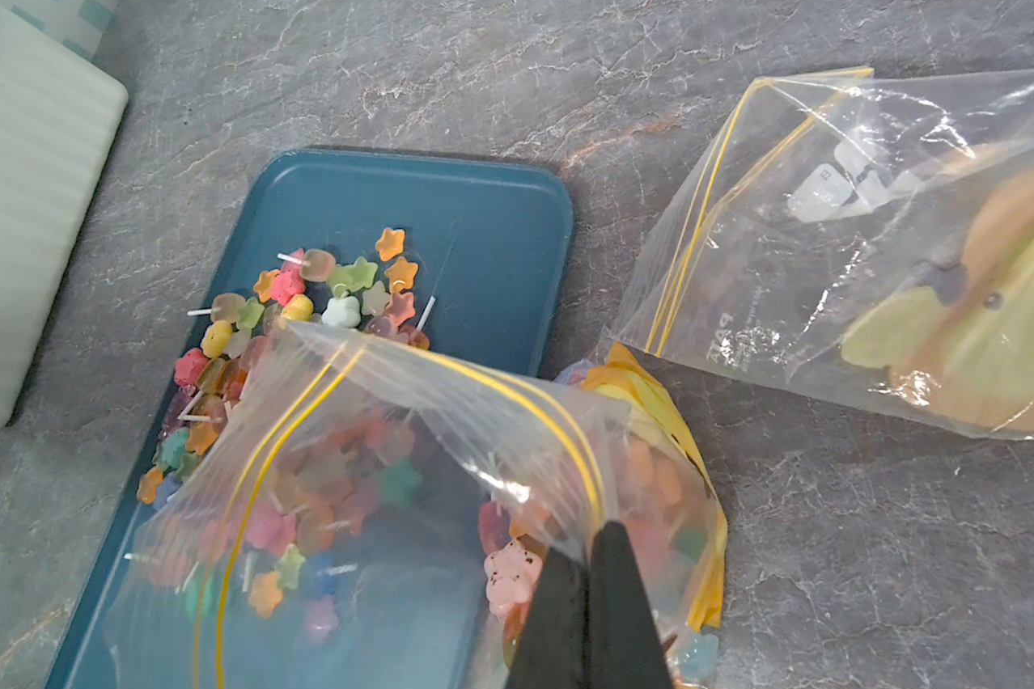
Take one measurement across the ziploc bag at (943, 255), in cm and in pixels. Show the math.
Actual size ≈ 16.0 cm
Edge pixels: (942, 77), (945, 426)
Apparent size = √((945 - 942)² + (426 - 77)²) = 349 px
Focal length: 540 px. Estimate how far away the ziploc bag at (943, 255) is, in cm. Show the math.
Depth = focal length × actual size / apparent size = 540 × 16.0 / 349 = 24.8 cm
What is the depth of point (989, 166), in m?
0.252
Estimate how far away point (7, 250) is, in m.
0.440
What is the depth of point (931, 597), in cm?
21.7
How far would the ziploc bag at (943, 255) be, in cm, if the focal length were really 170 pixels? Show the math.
Depth = focal length × actual size / apparent size = 170 × 16.0 / 349 = 7.8 cm
